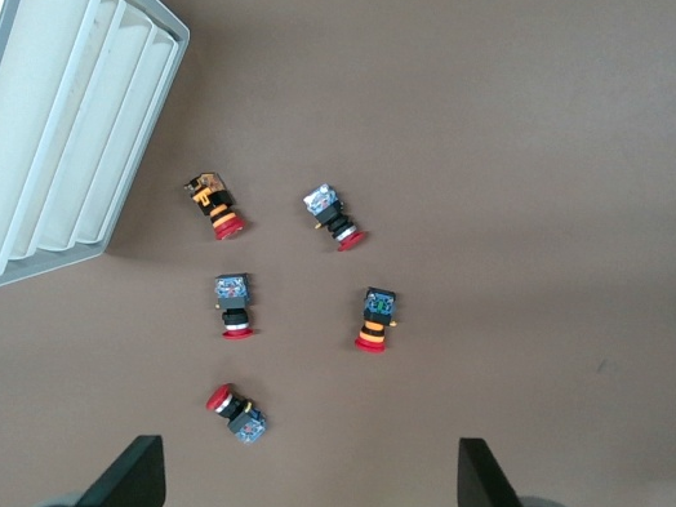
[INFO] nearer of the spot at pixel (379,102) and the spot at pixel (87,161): spot at pixel (87,161)
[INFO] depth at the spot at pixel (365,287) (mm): 623
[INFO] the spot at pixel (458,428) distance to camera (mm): 649
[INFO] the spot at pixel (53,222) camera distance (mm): 487
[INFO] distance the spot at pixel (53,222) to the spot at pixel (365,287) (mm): 347
